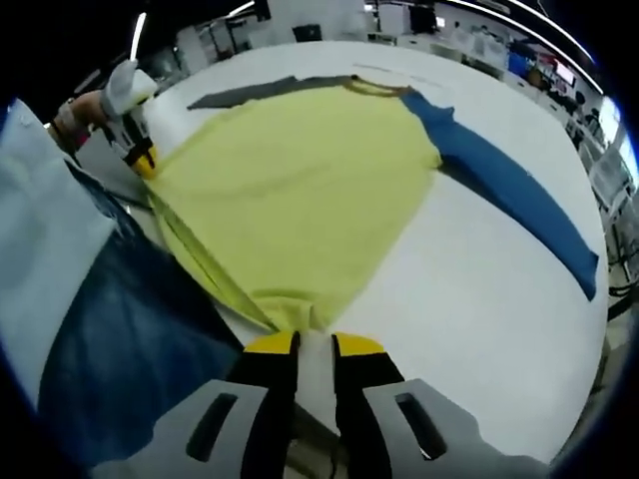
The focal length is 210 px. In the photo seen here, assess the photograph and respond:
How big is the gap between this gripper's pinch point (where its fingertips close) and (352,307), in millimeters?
18

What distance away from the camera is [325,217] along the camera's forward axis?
17.1cm

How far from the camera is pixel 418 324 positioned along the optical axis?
0.395ft

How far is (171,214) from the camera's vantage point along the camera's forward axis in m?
0.203

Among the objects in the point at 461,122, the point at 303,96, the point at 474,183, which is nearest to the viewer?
the point at 474,183

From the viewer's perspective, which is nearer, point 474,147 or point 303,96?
point 474,147

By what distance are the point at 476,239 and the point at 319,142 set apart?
0.193 metres

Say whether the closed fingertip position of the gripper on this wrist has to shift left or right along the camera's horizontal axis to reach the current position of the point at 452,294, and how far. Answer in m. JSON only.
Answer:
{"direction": "right", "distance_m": 0.087}

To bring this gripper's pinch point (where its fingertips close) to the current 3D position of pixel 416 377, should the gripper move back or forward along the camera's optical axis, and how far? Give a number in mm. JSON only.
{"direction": "back", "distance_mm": 25}

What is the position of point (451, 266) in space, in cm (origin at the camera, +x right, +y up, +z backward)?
(10.3, -2.1, -13.6)

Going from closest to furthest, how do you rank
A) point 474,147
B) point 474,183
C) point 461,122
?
point 474,183, point 474,147, point 461,122

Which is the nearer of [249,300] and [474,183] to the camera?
[249,300]

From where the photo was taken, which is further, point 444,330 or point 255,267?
point 255,267

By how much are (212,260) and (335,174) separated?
0.138 meters

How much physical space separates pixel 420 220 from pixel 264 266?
132mm

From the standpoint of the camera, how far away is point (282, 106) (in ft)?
0.995

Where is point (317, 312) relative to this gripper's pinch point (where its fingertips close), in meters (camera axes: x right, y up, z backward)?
(-0.010, 0.007, -0.005)

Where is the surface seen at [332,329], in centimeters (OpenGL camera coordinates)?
(1.1, -5.9, -12.8)

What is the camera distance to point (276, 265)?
15.5 cm

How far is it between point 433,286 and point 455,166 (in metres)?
0.134

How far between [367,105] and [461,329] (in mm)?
311

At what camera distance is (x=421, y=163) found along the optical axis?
0.186m

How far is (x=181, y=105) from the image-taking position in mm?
527

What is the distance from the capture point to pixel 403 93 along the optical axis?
28.0cm

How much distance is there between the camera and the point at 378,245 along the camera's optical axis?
5.96 inches

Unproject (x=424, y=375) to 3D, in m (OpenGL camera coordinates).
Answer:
(0.070, -0.087, -0.102)

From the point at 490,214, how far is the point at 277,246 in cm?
20.2
